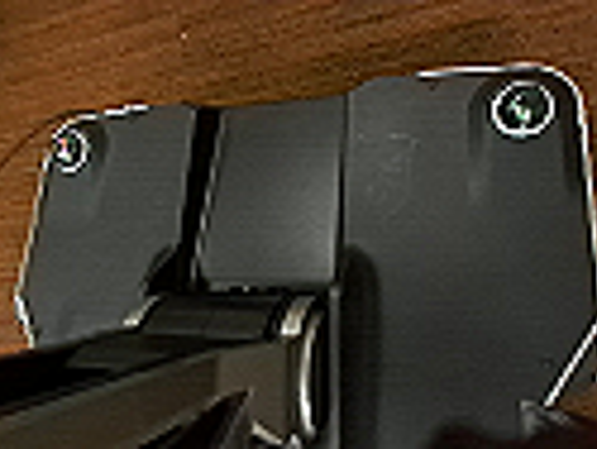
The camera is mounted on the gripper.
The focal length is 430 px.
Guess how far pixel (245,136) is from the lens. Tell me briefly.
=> In camera coordinates, pixel (245,136) has a depth of 55.7 centimetres.
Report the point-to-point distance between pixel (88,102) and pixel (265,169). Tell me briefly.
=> The straight-line distance between pixel (88,102) and pixel (265,169) is 60.7 centimetres.
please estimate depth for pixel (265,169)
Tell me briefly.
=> The camera is separated from pixel (265,169) by 53.2 centimetres.
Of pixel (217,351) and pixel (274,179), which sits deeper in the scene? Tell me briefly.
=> Seen from the camera, of pixel (217,351) and pixel (274,179) the further one is pixel (274,179).
